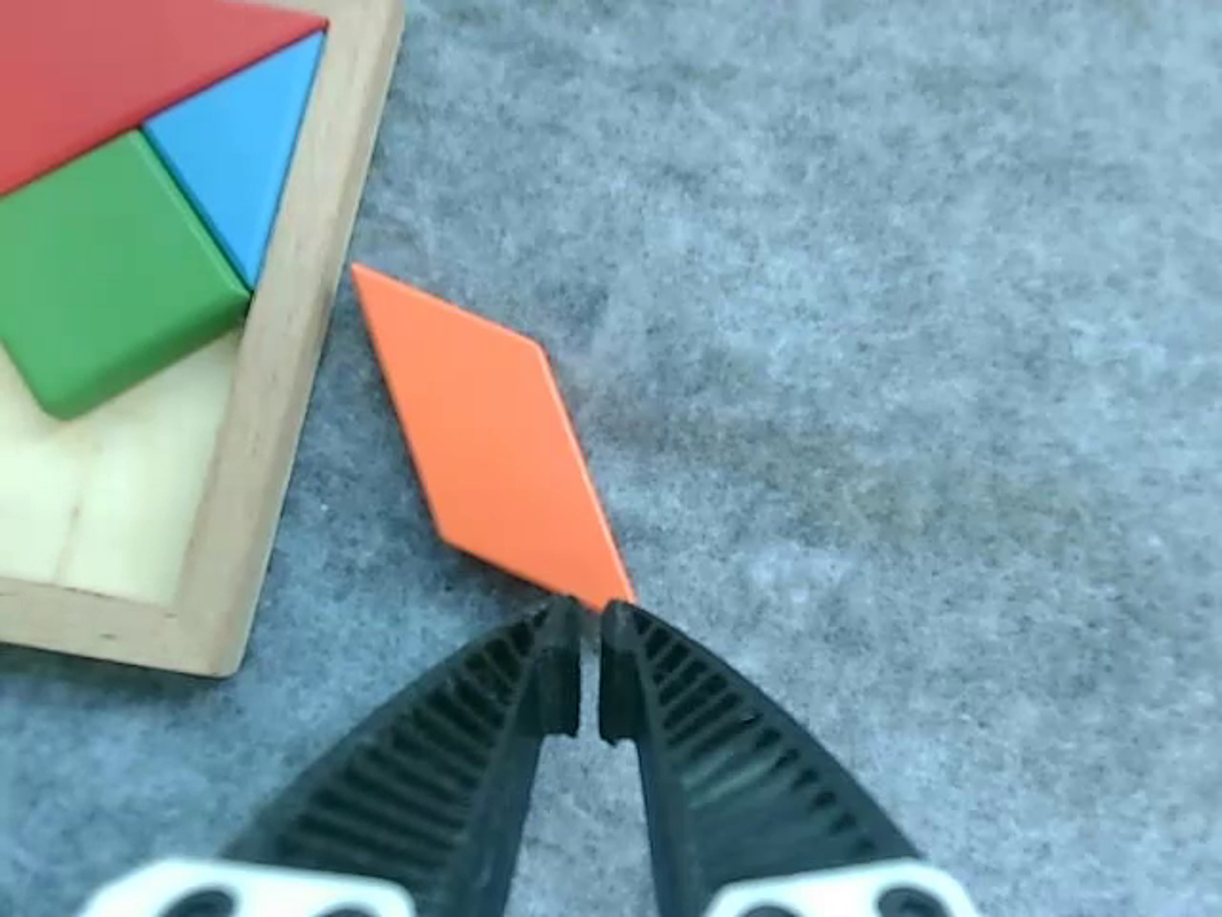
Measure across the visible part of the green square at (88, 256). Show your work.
Real span ~ 3.6 cm
Endpoints: (43, 178), (155, 369)
Span in the image = sqrt((155 - 43)**2 + (369 - 178)**2) = 221 px
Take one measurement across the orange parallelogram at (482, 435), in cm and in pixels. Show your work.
Real span ~ 2.5 cm
Endpoints: (414, 461), (564, 405)
Span in the image = sqrt((564 - 414)**2 + (461 - 405)**2) = 160 px
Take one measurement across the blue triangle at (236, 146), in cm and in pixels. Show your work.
Real span ~ 2.4 cm
Endpoints: (149, 122), (289, 161)
Span in the image = sqrt((289 - 149)**2 + (161 - 122)**2) = 145 px
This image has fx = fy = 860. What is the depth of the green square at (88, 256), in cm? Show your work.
Depth = focal length * real span / span in the image = 860 * 3.6 / 221 = 14.0 cm
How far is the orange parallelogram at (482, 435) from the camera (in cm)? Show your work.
Depth = focal length * real span / span in the image = 860 * 2.5 / 160 = 13.4 cm
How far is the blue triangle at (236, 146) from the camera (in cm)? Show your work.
Depth = focal length * real span / span in the image = 860 * 2.4 / 145 = 14.2 cm
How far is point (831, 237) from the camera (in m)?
0.16
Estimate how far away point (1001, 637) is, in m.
0.15
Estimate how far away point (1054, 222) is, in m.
0.16
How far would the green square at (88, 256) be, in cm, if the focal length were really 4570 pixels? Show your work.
Depth = focal length * real span / span in the image = 4570 * 3.6 / 221 = 74.4 cm
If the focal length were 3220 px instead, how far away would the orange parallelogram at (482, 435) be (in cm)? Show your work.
Depth = focal length * real span / span in the image = 3220 * 2.5 / 160 = 50.3 cm
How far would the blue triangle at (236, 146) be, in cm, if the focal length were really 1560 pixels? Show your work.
Depth = focal length * real span / span in the image = 1560 * 2.4 / 145 = 25.8 cm
